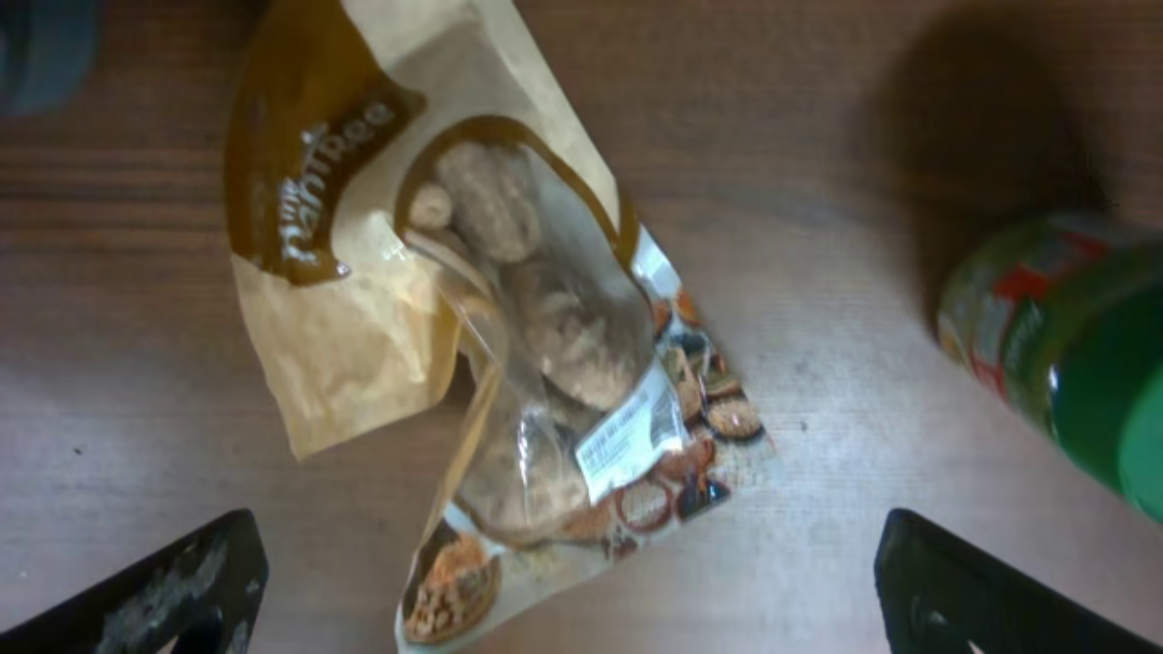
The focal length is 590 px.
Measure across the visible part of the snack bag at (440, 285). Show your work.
True size ≈ 12.0 cm
Edges: (267, 380), (616, 190)
Size in pixels = √((616 - 267)² + (380 - 190)²) = 397 px
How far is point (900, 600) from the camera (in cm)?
8.7
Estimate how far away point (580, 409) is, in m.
0.176
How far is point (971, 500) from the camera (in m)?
0.249
